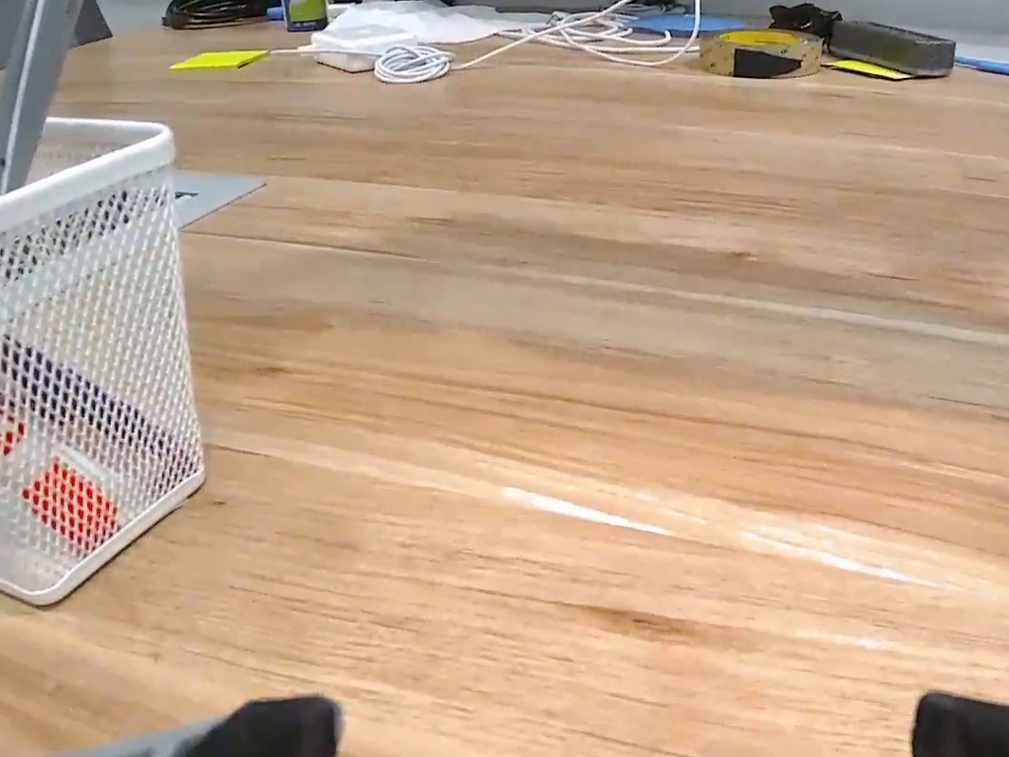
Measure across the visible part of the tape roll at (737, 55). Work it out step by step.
Physical size ≈ 11.0 cm
Edges: (700, 53), (821, 53)
Size in pixels = 821 − 700 = 121 px
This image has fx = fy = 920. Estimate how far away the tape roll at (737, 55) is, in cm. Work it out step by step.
Depth = focal length × physical size ÷ size in pixels = 920 × 11.0 ÷ 121 = 83.6 cm
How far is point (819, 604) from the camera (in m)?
0.25
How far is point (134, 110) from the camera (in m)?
0.73
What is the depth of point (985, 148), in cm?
62.2
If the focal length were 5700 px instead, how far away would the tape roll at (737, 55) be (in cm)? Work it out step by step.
Depth = focal length × physical size ÷ size in pixels = 5700 × 11.0 ÷ 121 = 518.2 cm
